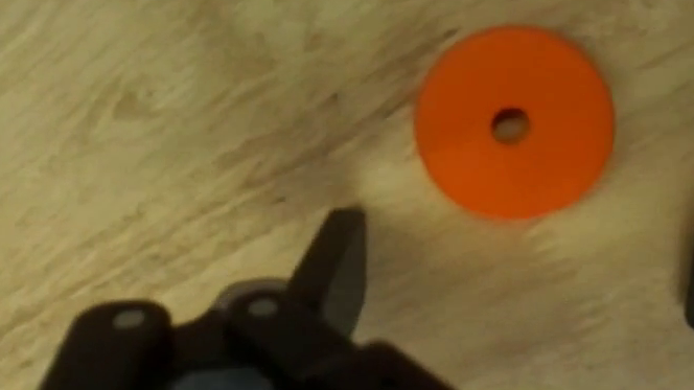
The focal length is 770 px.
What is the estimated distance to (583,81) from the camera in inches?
5.61

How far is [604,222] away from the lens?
0.154 meters

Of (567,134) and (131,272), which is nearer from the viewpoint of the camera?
(567,134)

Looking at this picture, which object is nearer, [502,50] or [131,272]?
[502,50]

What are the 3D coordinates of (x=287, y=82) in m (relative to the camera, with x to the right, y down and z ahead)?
(-0.012, -0.023, 0.154)

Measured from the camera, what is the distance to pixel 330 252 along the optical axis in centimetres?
14.4

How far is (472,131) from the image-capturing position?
0.485 feet

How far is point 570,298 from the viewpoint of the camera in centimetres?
15.9

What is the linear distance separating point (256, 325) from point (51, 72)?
8.0 cm

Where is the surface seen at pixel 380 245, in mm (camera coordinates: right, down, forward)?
(7, 10, 161)

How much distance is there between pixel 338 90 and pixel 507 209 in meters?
0.041

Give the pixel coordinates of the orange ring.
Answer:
(512, 124)

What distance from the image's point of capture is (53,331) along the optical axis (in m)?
0.175

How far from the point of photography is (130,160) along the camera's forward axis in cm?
16.2

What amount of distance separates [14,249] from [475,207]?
3.94 inches

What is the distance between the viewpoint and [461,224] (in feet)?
0.516

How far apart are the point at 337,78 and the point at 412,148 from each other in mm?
21

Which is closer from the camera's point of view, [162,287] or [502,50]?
[502,50]
